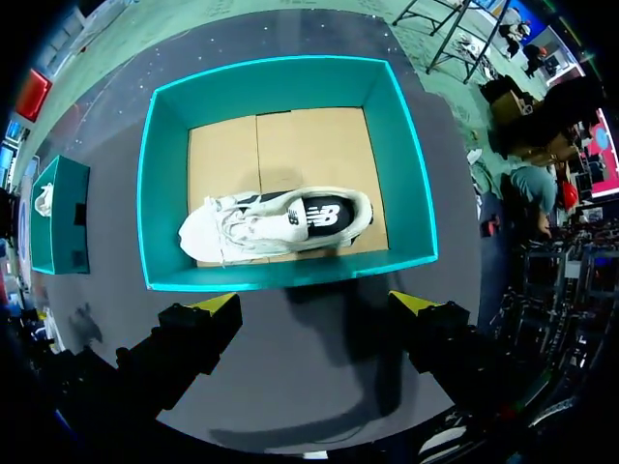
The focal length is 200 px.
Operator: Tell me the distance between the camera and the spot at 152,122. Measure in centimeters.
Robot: 20.1 centimeters
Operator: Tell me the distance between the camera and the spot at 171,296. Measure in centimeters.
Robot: 31.3 centimeters
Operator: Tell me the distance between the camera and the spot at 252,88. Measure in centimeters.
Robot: 26.8 centimeters
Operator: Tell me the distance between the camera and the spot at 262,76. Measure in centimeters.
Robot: 24.5 centimeters
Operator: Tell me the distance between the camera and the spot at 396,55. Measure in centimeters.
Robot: 128.5 centimeters
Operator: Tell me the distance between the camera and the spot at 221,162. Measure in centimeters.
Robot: 33.3 centimeters
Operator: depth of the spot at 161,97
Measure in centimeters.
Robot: 20.9 centimeters
